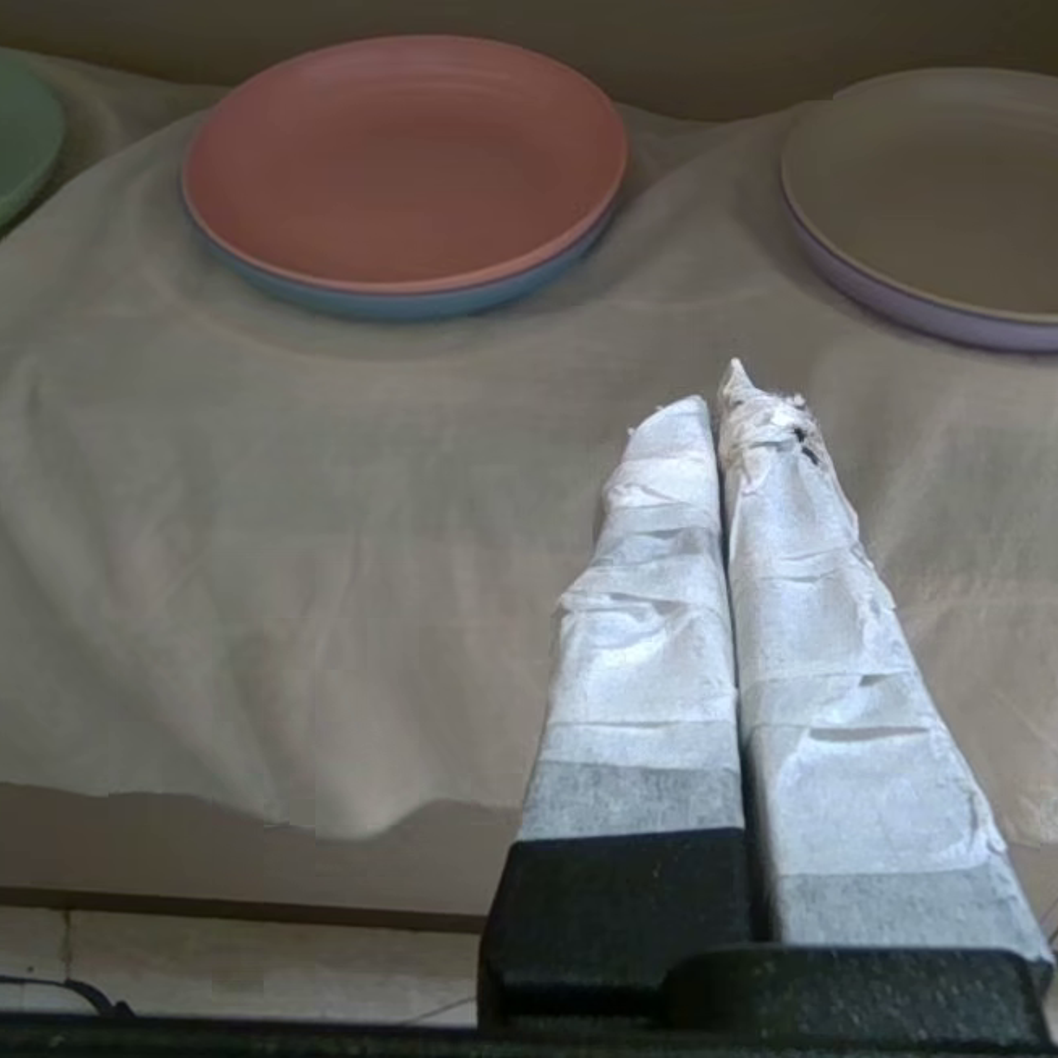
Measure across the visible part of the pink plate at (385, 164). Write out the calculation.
True span ≈ 19.3 cm
Opposite edges: (185, 164), (625, 164)
Span in the image = 625 − 185 = 440 px
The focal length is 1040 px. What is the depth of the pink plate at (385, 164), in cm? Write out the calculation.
Distance = focal length × true span ÷ span in the image = 1040 × 19.3 ÷ 440 = 45.6 cm
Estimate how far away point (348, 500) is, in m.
0.41
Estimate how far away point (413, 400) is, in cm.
40.5
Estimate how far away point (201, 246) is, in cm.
44.1
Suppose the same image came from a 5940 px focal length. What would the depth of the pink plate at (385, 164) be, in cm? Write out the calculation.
Distance = focal length × true span ÷ span in the image = 5940 × 19.3 ÷ 440 = 260.6 cm
